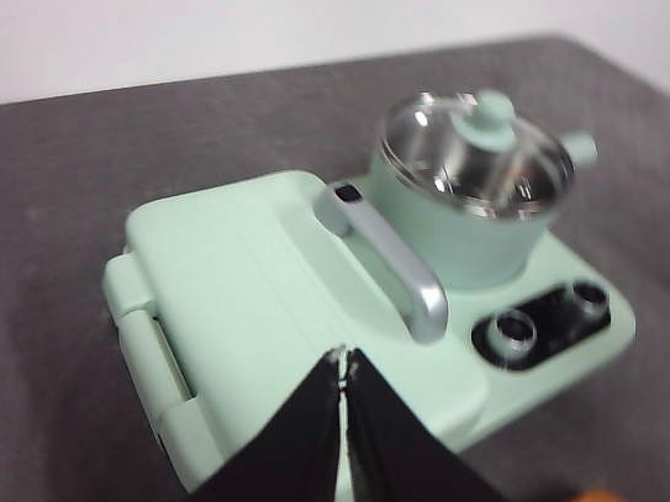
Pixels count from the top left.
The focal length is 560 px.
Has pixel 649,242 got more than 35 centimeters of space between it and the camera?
yes

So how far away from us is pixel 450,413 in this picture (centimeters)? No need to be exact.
33 centimeters

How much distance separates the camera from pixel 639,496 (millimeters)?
406 millimeters

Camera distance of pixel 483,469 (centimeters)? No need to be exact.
40 centimeters

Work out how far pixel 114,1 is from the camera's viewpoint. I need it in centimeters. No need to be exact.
63 centimeters

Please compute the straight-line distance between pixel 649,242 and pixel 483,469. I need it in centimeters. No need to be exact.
37 centimeters

